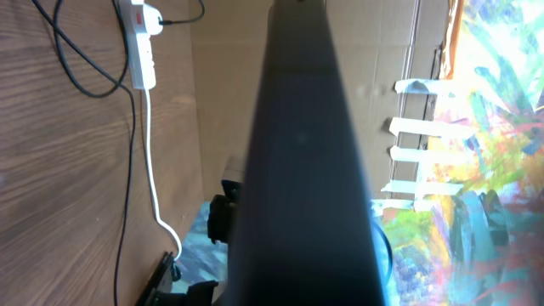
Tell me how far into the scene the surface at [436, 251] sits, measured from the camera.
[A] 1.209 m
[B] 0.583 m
[A]
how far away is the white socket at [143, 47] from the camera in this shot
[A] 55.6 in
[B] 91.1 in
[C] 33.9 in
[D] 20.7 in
[D]
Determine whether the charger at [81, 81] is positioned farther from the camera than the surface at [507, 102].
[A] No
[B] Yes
[A]
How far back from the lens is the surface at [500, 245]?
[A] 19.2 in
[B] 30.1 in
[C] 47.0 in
[C]
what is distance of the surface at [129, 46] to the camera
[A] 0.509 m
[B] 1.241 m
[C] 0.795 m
[A]
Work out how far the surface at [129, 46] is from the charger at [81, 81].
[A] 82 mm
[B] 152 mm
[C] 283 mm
[B]
